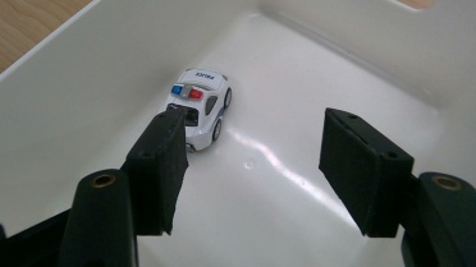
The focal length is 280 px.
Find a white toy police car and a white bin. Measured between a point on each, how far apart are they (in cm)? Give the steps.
White toy police car: at (201, 92), depth ≈ 17.8 cm
White bin: at (317, 46), depth ≈ 23.2 cm
Offset in the image plane ≈ 10.1 cm
Depth offset = 23.2 - 17.8 = 5.4 cm
Straight-line distance = √(offset in the image plane² + depth offset²) = √(10.1² + 5.4²) = 11.5 cm
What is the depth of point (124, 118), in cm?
20.2
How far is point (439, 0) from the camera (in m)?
0.161
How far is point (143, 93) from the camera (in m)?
0.205
